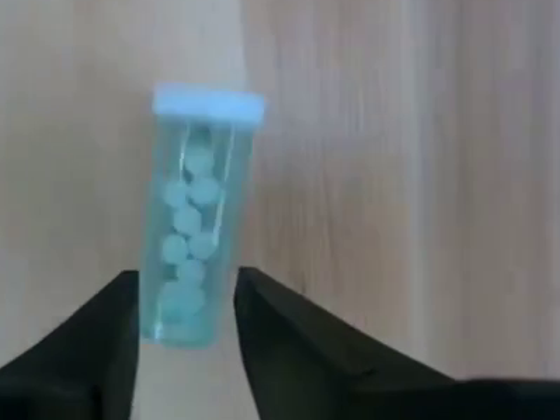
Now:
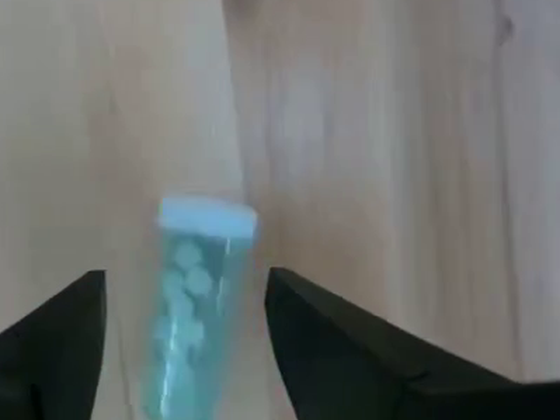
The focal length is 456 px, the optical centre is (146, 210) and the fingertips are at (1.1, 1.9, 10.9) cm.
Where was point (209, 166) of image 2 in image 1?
[207, 49]
